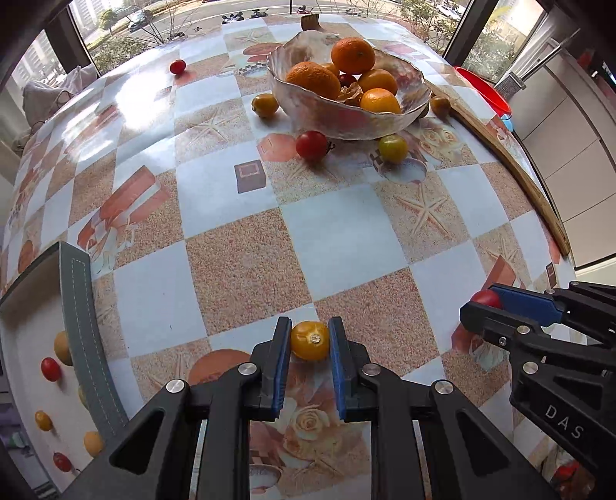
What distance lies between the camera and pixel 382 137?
0.492 feet

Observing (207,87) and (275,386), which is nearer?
(275,386)

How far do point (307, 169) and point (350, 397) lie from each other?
0.456 ft

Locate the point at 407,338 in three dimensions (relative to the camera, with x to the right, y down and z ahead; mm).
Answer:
(59, 46, 132)

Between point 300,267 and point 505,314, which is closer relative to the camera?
point 505,314

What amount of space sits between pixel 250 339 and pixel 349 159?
5.43 inches

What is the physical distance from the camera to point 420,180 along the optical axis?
0.527 ft

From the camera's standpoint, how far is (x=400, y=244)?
14.6 centimetres

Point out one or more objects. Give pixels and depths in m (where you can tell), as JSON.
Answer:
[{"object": "tray", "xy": [79, 338]}, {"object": "bowl", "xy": [346, 115], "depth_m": 0.120}, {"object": "yellow tomato", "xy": [310, 340], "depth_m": 0.108}]

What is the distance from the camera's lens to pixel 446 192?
16.0 centimetres

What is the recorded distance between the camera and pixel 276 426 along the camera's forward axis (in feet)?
0.37

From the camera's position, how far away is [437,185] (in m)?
0.16

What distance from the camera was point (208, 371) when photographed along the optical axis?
119 mm

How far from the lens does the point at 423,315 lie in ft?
0.45

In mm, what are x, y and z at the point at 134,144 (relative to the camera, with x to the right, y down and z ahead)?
(-161, -109, 153)

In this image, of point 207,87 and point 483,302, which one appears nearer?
point 483,302

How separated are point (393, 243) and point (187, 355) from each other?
14.6cm

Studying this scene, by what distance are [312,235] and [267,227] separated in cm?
2.8
